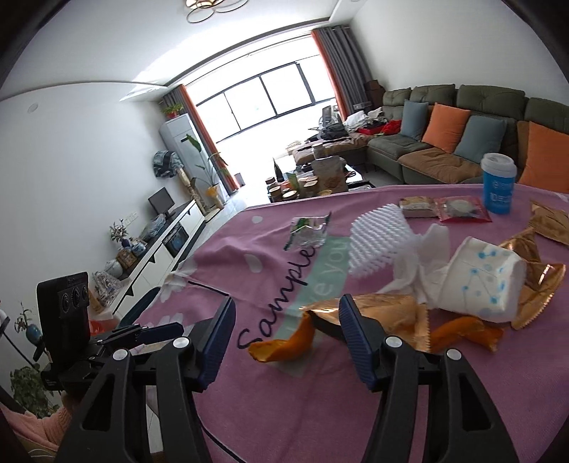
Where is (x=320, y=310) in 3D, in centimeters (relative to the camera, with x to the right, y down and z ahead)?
(2.7, 5.1, 16.7)

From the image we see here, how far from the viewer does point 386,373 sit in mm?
61

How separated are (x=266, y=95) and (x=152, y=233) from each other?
3.740 metres

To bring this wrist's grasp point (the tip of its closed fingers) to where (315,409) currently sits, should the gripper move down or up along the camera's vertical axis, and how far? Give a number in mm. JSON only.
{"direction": "down", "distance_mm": 87}

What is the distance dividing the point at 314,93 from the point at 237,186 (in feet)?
8.822

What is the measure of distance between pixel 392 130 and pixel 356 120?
2.396 feet

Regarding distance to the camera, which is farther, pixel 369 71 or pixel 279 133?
pixel 279 133

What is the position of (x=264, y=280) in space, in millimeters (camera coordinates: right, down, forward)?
(-29, 44, 284)

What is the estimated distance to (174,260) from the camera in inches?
82.80

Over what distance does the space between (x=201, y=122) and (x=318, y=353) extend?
385.8 cm

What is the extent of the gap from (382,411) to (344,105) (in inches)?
149.71

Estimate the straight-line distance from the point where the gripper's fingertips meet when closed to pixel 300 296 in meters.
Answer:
0.111

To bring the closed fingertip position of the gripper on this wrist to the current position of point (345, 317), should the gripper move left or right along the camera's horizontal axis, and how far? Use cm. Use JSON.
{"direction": "right", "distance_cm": 2.8}

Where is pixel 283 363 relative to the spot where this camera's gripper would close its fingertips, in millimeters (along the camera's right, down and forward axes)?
(-4, 68, 47)

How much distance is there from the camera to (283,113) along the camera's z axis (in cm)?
416.7

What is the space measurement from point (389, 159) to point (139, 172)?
9.332ft

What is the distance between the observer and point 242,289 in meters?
0.286

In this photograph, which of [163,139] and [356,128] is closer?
[356,128]

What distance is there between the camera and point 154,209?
233.3 cm

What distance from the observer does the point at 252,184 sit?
377.0 cm

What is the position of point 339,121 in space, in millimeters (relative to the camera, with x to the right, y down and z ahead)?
(850, -2031, 3064)

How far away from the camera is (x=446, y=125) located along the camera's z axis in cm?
111.6

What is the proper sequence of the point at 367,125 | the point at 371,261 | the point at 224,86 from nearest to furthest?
the point at 371,261 → the point at 367,125 → the point at 224,86

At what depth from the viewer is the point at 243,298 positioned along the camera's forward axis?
26.9cm

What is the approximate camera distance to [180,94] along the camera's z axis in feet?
8.815

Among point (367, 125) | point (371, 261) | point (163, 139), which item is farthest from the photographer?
point (163, 139)
